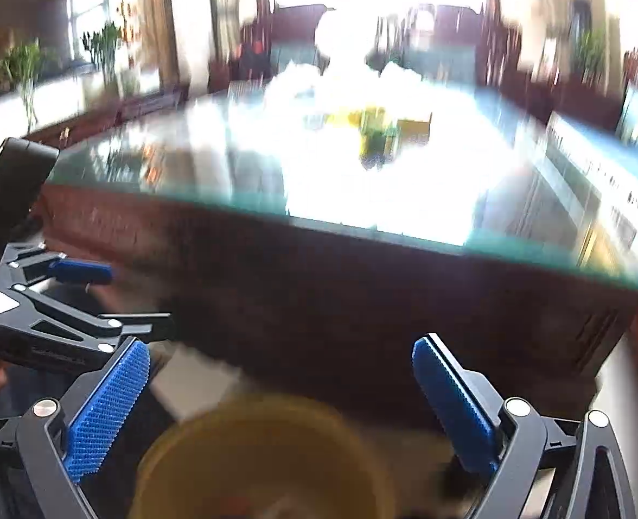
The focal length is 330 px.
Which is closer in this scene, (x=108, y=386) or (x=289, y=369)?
(x=108, y=386)

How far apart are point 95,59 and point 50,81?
1.275 ft

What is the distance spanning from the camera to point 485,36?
1.727 m

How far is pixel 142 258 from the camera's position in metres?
0.421

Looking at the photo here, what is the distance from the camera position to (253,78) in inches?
83.34

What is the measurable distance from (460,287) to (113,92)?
103.92 inches

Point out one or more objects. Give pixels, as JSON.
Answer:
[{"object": "TV", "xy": [4, 38]}]

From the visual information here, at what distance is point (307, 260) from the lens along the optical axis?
0.302m

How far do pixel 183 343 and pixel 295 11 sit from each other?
2639 millimetres

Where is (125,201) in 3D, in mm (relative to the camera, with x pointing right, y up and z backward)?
(-236, 71, -354)

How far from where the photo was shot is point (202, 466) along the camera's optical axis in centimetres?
37.7

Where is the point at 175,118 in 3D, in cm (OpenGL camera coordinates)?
(-35.3, 35.4, -72.6)

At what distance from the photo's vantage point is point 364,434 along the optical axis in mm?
377

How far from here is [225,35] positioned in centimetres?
231.2

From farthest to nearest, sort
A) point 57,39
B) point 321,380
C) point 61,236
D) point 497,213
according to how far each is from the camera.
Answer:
point 57,39 → point 61,236 → point 321,380 → point 497,213

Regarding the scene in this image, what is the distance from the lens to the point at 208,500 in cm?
40.9

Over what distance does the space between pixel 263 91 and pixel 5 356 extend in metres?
1.147

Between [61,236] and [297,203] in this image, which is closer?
[297,203]
